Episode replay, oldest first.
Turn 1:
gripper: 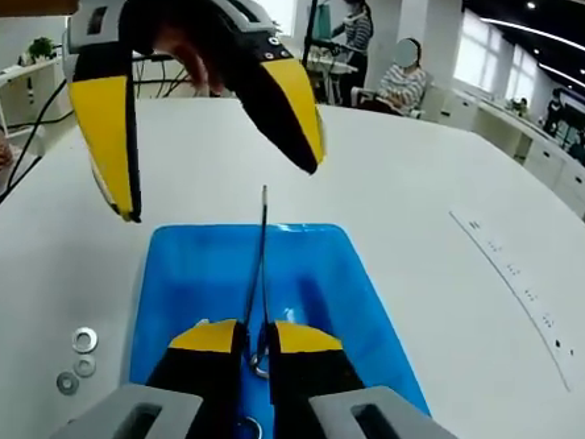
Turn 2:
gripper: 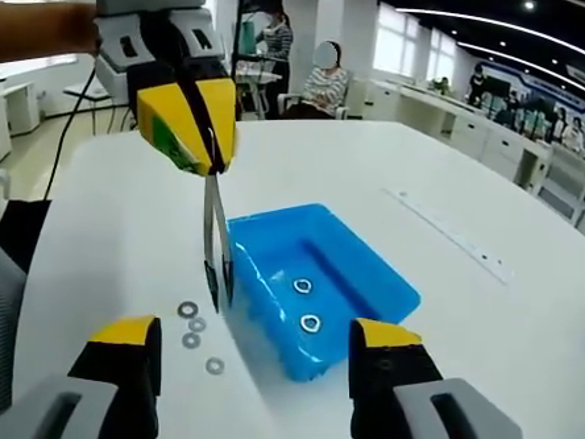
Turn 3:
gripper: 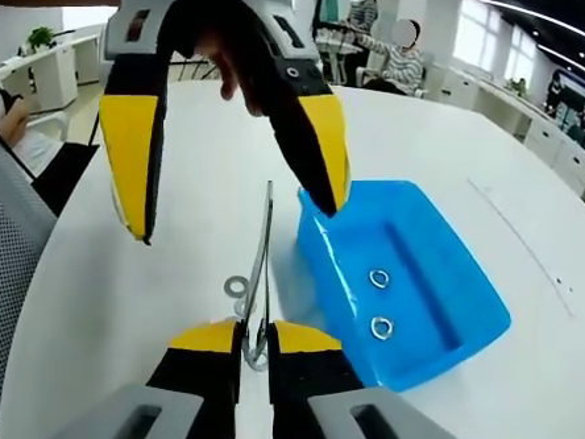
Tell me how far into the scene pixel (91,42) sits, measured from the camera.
2431 millimeters

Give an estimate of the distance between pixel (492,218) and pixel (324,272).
309 millimeters

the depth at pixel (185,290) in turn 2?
256 millimeters

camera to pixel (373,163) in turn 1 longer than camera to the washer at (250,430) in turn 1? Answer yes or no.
yes

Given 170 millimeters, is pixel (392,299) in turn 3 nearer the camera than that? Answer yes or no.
no

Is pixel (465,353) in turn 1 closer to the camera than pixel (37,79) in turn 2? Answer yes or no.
yes

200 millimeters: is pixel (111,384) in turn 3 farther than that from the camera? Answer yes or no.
no

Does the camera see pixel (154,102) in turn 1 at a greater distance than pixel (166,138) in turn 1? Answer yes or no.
yes

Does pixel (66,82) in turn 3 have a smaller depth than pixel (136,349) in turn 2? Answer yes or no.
no

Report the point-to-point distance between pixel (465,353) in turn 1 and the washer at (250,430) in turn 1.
167 millimeters

